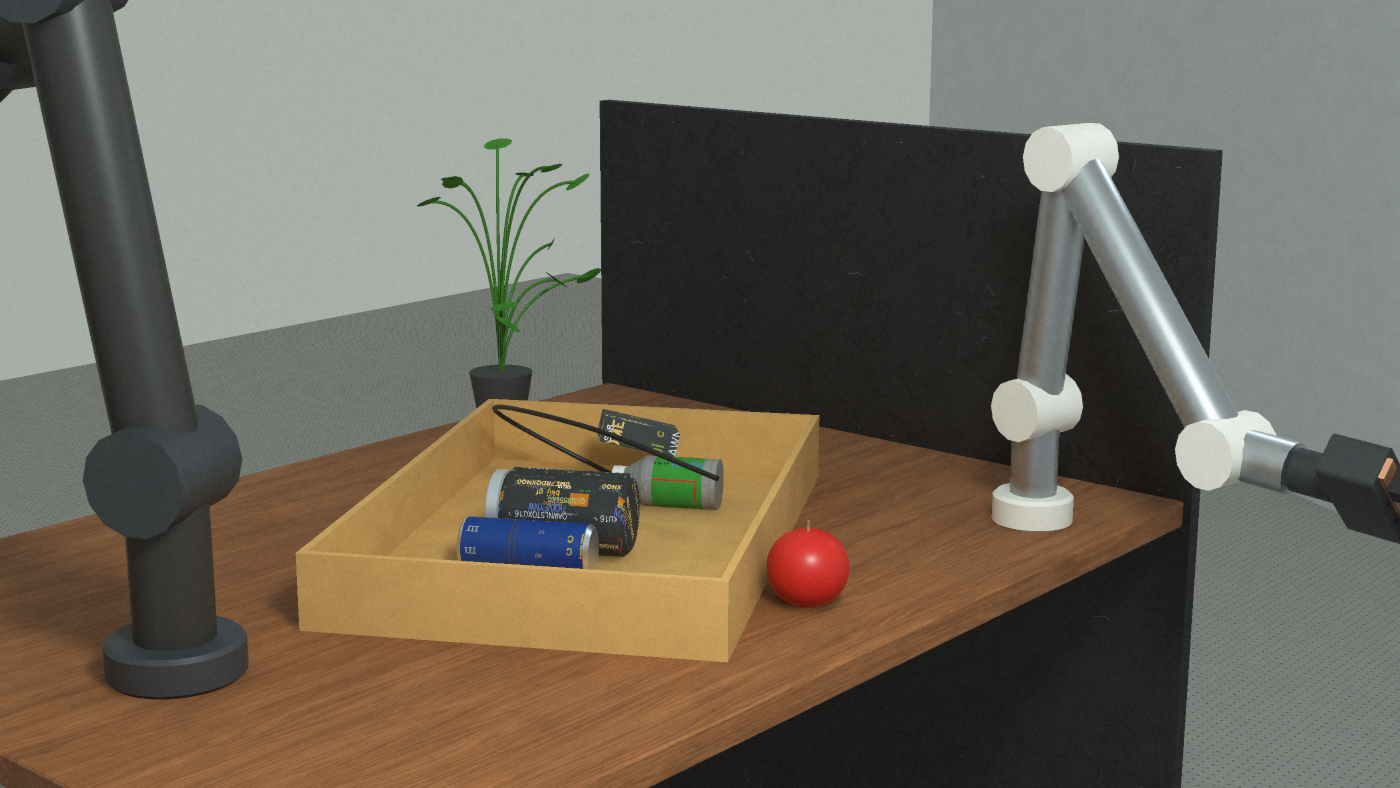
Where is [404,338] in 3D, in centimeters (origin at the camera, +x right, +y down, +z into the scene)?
(-106.5, -20.0, 705.3)

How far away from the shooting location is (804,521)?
2.128m

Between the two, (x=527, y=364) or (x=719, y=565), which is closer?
(x=719, y=565)

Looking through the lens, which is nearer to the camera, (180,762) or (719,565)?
(180,762)

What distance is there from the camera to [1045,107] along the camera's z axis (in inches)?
244.82

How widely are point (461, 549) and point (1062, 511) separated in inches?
25.27

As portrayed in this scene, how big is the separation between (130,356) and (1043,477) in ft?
3.193

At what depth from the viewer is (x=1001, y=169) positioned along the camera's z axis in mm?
2281

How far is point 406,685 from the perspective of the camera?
1671 mm

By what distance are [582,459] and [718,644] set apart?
594 millimetres

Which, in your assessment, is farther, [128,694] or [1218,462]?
[1218,462]

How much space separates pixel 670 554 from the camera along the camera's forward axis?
79.02 inches

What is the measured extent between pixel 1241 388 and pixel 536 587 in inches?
156.12

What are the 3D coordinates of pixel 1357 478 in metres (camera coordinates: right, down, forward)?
(0.578, 0.074, 1.721)

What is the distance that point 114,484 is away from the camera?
1.609 m

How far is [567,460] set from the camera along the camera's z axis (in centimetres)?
234.4

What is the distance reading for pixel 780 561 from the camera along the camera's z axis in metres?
1.837
